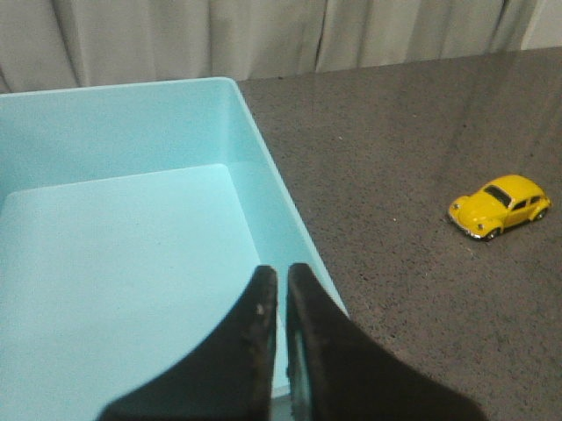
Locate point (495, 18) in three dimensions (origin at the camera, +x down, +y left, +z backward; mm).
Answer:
(-298, -366, -747)

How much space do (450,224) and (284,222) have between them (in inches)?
8.51

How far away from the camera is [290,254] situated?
0.968 feet

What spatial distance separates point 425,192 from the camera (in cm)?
47.2

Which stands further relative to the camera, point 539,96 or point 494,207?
point 539,96

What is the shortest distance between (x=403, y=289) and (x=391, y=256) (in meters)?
0.038

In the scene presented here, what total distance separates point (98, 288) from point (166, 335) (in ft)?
0.238

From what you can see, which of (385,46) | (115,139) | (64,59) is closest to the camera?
(115,139)

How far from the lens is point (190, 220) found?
410mm

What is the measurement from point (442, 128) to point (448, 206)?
16.2cm

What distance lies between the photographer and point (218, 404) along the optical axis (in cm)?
5.3

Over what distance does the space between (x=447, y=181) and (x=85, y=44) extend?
46.9cm

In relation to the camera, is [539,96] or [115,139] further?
[539,96]

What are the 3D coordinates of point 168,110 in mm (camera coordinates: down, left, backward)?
(-79, 110, -420)

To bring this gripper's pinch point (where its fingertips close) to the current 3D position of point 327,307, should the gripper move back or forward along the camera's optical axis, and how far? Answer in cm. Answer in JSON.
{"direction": "back", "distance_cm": 2.9}

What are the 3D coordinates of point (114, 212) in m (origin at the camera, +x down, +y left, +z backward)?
(0.019, 0.159, -0.413)

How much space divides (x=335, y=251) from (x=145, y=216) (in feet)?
0.598

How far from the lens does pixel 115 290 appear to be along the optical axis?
347mm

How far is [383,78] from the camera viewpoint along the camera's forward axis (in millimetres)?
683

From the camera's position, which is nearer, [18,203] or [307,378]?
[307,378]

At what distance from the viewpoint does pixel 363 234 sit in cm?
41.5

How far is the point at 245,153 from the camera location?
0.386 m

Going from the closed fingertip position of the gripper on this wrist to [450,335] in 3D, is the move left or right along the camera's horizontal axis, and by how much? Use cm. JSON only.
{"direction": "right", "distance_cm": 13.0}

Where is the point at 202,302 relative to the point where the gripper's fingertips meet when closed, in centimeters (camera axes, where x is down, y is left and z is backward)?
(5.3, 6.2, -22.6)

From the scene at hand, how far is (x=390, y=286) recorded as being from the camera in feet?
1.215

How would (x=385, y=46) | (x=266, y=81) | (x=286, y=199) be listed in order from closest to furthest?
(x=286, y=199), (x=266, y=81), (x=385, y=46)

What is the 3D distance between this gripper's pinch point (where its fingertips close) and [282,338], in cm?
1.1
